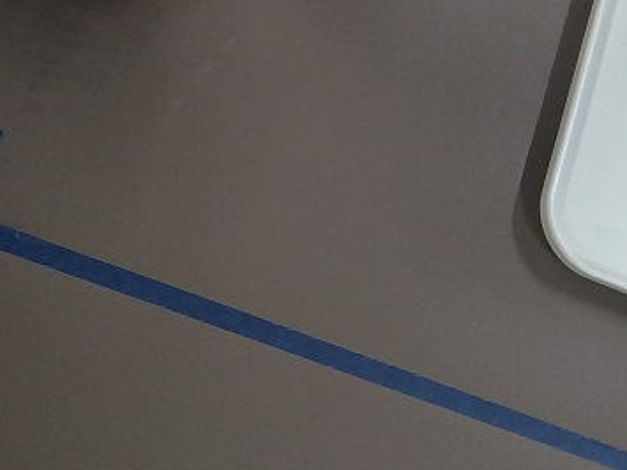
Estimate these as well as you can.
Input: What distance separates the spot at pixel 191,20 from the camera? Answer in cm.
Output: I'd estimate 36.8 cm.
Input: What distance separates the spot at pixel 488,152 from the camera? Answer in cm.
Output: I'd estimate 39.2 cm.
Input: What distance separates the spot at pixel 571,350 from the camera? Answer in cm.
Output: I'd estimate 38.6 cm.
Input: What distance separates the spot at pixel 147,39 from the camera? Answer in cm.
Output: I'd estimate 36.2 cm.
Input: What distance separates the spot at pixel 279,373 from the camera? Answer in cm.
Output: I'd estimate 35.1 cm.
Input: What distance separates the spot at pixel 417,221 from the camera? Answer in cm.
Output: I'd estimate 37.7 cm.
